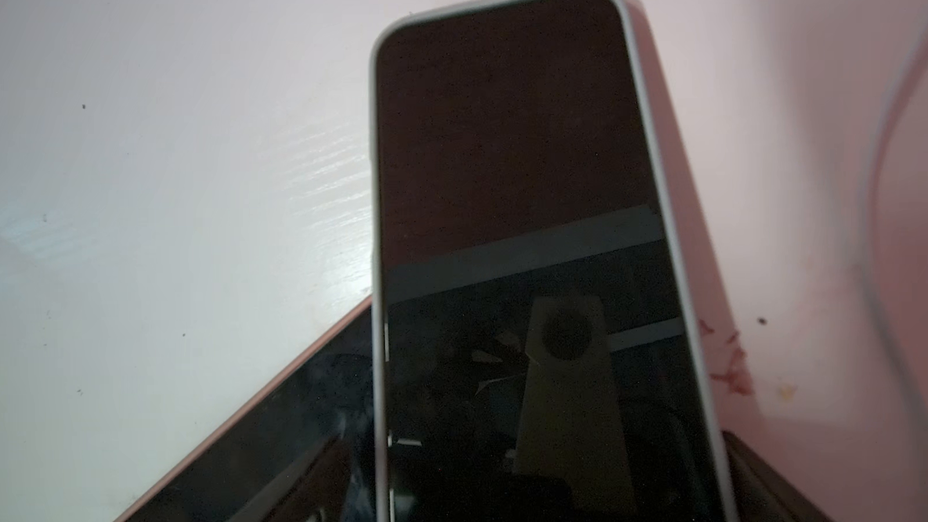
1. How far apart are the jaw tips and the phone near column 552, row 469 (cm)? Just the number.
0.9
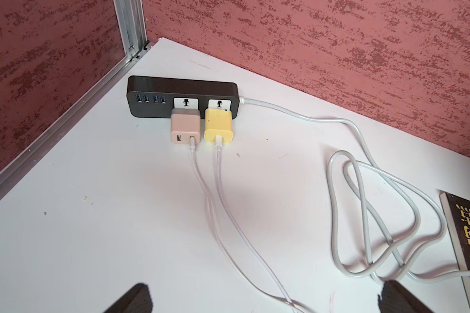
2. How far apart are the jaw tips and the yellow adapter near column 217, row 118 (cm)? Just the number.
30.1
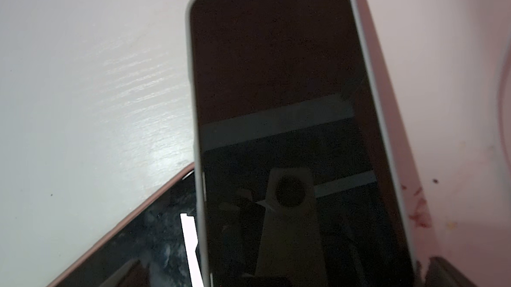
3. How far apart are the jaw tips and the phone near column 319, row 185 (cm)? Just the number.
3.5
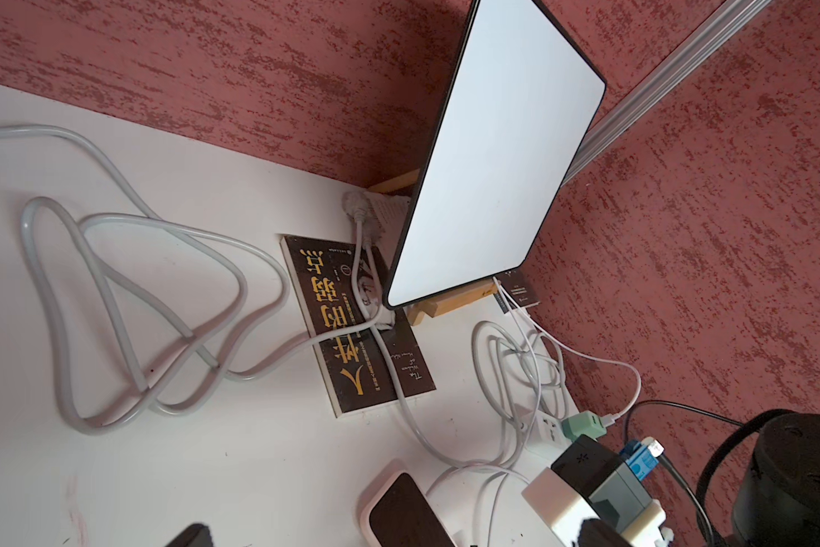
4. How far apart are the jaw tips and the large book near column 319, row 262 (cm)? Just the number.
38.9
